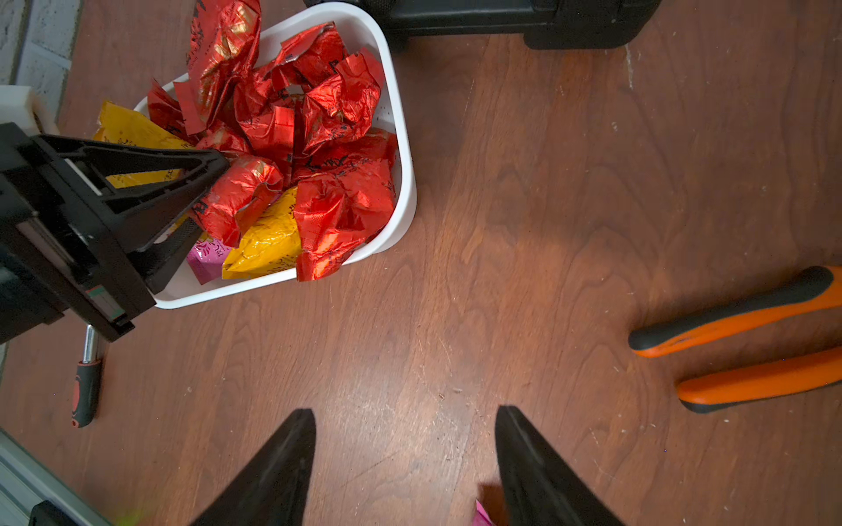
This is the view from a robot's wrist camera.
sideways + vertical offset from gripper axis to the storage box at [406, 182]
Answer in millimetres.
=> The in-plane displacement from the gripper axis to the storage box at [406, 182] amounts to 3 mm left and 48 mm up.
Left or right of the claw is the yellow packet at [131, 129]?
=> Left.
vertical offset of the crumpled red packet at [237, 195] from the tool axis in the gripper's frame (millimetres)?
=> Go 39 mm up.
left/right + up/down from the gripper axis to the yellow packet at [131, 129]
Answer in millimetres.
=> It's 194 mm left and 72 mm up in the gripper's frame.
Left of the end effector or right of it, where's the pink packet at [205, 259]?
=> Going by the photo, left.
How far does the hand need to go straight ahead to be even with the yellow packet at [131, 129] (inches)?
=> That'd be 6.2 in.
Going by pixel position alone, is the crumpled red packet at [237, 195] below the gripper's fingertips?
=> No.
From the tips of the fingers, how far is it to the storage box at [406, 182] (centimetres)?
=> 12.1 cm from the fingertips.
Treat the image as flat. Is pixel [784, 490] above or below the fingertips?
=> Pixel [784, 490] appears below the fingertips in the image.
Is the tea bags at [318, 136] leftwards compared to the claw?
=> Yes
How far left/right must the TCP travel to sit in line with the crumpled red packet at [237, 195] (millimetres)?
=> Looks like 107 mm left.
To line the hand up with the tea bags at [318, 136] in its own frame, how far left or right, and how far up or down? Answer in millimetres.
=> To line the gripper up with the tea bags at [318, 136] in its own frame, it should move 63 mm left and 67 mm up.
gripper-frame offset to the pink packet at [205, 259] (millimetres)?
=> Using the gripper's own axes, the move from the fingertips to the pink packet at [205, 259] is 180 mm left, 28 mm down and 168 mm forward.
